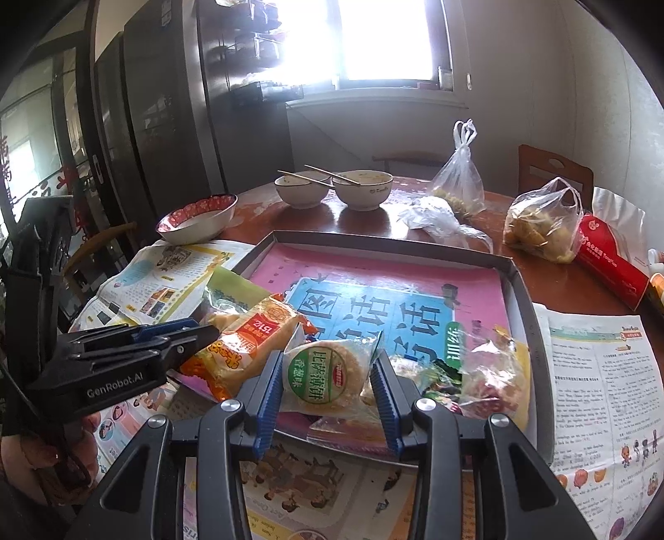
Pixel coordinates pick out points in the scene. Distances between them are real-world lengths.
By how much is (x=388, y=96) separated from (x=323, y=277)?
115.2 centimetres

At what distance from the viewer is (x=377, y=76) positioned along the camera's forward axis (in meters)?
0.931

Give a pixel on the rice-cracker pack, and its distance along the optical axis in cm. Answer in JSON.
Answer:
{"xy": [249, 341], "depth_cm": 16.8}

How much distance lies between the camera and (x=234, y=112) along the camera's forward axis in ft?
2.542

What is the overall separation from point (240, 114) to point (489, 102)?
1113 millimetres

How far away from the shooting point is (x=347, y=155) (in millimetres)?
1190

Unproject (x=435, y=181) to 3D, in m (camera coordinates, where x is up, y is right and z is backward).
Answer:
(0.208, 0.203, -0.422)

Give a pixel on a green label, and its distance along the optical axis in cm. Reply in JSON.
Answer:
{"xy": [328, 372], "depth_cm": 10.5}

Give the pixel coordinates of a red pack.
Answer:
[610, 266]

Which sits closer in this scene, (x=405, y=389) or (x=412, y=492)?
(x=405, y=389)

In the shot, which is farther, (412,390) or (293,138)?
(293,138)

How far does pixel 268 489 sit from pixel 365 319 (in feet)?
0.547

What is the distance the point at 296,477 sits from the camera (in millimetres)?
139

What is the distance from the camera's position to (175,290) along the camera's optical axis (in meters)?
0.310

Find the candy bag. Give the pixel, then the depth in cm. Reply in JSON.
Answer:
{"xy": [490, 370], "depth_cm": 12.0}

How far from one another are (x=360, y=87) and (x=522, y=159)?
85.2 cm

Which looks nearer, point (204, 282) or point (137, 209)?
point (204, 282)

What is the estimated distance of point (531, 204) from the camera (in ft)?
0.982

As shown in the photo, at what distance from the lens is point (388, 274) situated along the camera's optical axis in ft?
0.916

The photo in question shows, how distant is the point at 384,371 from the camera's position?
0.098 metres

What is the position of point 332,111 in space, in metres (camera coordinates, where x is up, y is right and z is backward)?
(0.909, 0.017, -1.059)
